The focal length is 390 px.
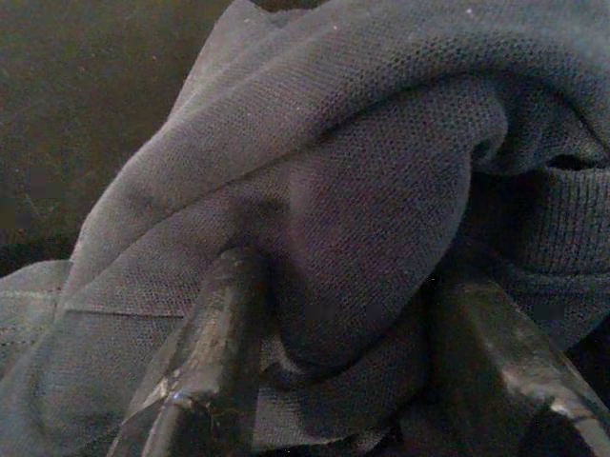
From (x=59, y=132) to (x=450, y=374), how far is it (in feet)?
0.509

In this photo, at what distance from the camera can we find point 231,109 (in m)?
0.080

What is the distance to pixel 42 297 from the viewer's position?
11.7cm

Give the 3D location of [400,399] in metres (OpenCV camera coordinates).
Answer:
(0.020, 0.038, 0.085)

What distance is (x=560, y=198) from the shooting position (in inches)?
2.74

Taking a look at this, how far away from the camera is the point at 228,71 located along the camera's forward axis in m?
0.086

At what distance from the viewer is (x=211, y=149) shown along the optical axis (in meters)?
0.086

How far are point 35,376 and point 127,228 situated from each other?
4.9cm

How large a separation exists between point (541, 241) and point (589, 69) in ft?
0.100

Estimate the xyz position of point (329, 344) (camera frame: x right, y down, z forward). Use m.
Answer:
(0.005, 0.025, 0.084)

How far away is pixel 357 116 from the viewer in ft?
0.217

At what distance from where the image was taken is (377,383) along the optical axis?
0.275 ft

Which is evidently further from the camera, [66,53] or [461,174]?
[66,53]

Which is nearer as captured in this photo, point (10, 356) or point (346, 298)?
point (346, 298)

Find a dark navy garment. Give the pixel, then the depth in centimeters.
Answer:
[363,191], 6.9 centimeters

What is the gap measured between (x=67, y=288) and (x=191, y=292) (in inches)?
1.53

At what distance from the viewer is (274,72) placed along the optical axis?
0.073 meters

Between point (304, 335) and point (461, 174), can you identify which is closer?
point (461, 174)
